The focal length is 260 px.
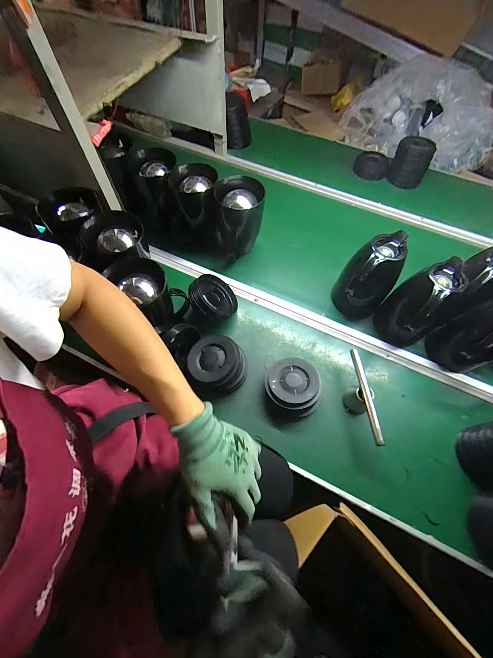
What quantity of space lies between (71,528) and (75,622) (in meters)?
0.220

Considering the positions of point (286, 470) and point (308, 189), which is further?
point (308, 189)

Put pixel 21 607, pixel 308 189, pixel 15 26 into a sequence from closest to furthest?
pixel 21 607 < pixel 15 26 < pixel 308 189

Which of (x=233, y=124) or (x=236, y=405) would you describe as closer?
(x=236, y=405)

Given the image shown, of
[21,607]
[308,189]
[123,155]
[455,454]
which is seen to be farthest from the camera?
[308,189]

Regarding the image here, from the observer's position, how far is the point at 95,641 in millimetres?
364

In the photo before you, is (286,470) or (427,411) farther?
(427,411)

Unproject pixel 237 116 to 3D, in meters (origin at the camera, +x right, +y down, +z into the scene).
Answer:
(-0.036, -0.820, 1.021)

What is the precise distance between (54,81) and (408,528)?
1.019 metres

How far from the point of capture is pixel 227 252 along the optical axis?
0.782 meters

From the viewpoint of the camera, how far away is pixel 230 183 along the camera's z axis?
70.1 centimetres

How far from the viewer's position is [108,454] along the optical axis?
16.91 inches

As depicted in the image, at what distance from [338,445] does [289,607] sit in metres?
0.354

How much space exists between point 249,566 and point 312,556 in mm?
418

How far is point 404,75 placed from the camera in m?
1.371

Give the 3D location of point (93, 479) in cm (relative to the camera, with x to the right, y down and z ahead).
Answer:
(-22.5, 22.1, 39.0)

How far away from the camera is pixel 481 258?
601mm

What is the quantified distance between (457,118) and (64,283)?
185.5 cm

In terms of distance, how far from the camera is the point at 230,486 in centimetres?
30.8

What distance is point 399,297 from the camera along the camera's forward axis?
2.112 ft

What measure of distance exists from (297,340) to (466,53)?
6.824ft

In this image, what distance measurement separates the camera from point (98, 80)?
1.938 feet

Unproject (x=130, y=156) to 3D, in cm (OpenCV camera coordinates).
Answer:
(-32.4, -48.4, 74.3)
